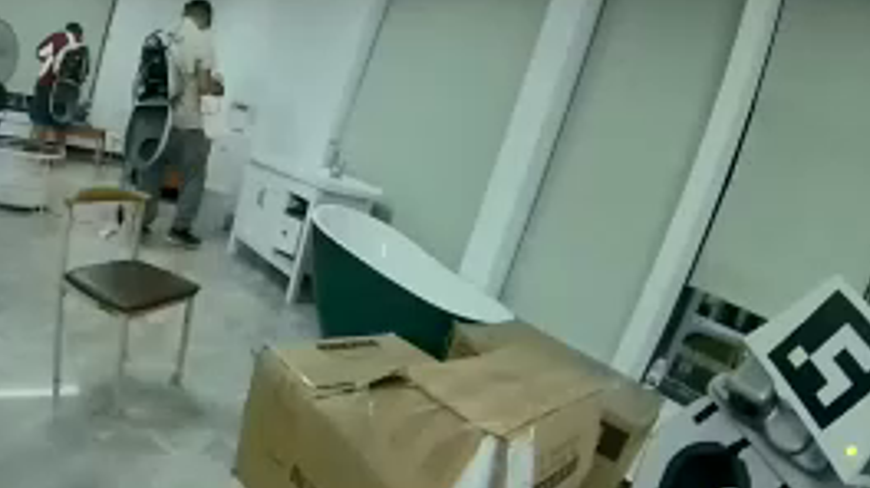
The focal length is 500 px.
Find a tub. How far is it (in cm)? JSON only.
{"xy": [380, 285], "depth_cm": 222.7}
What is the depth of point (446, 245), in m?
2.965
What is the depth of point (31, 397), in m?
1.399
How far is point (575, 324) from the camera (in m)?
2.462
